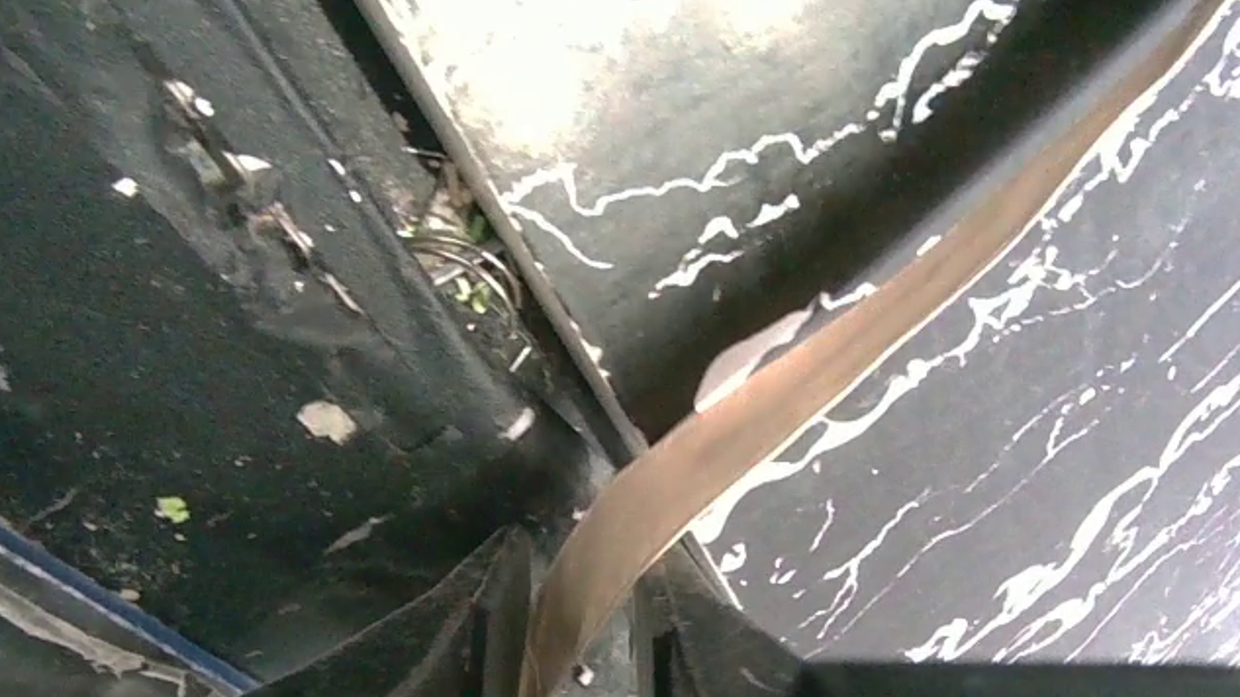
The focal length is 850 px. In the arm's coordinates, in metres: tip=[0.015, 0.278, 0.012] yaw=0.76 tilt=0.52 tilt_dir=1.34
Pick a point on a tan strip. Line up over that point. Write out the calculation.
Tan strip: at (845, 341)
Where the gripper would land: (573, 547)
Gap right in the picture ~ 0.049 m
Gap up in the picture ~ 0.032 m
Picture right, in the arm's axes = (cos(yaw), sin(yaw)) = (cos(0.76), sin(0.76)) = (0.725, 0.689)
Picture up, in the arm's axes = (-sin(yaw), cos(yaw)) = (-0.689, 0.725)
Move = gap right * picture right + gap up * picture up = 0.049 * (0.725, 0.689) + 0.032 * (-0.689, 0.725) = (0.013, 0.057) m
Target = tip + move = (0.015, 0.278) + (0.013, 0.057) = (0.028, 0.335) m
Distance to move = sqrt(0.013**2 + 0.057**2) = 0.058 m
Lined up before moving (within 0.02 m)? 0.058 >= 0.02, so no
